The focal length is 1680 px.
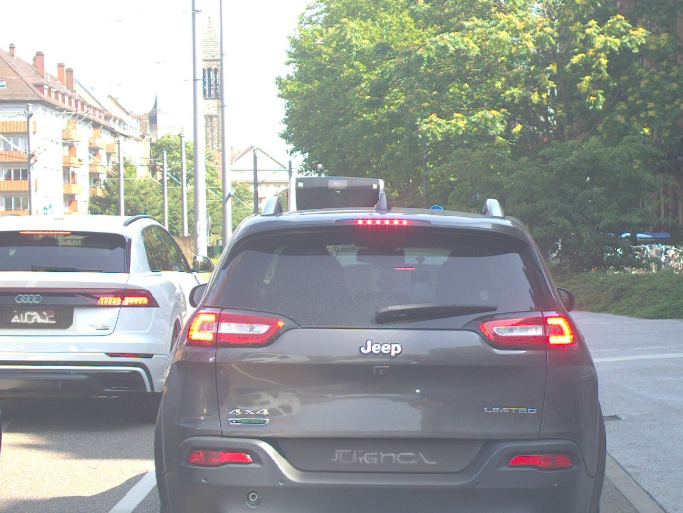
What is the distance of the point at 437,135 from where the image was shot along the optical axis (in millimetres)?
62224

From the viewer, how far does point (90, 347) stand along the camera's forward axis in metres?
12.5

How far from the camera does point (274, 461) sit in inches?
250

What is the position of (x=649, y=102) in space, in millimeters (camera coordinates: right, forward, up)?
(11563, 62772, 5735)

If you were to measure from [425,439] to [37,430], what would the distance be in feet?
23.6

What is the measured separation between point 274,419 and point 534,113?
57281 millimetres

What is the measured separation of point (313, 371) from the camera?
20.7 feet

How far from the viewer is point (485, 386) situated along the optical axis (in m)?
6.34

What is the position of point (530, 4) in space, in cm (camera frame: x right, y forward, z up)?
(716, 6339, 948)

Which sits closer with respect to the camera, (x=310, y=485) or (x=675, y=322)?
(x=310, y=485)

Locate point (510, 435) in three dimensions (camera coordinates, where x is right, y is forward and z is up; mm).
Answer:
(642, 6368, -673)

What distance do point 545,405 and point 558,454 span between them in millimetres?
197

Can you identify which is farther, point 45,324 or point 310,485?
point 45,324

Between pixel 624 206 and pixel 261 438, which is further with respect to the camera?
pixel 624 206

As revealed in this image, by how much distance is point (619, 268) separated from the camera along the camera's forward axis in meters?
34.2

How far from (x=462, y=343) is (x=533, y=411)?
14.6 inches

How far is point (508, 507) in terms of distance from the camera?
6279 mm

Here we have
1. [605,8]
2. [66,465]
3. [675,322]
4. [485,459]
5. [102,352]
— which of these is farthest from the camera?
[605,8]

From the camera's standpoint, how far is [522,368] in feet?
20.8

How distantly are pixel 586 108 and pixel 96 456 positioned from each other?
56.2 metres

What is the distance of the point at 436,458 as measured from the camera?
6.35 metres

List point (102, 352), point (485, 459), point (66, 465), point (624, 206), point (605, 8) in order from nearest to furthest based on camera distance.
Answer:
point (485, 459) < point (66, 465) < point (102, 352) < point (624, 206) < point (605, 8)

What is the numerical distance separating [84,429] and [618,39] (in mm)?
50674
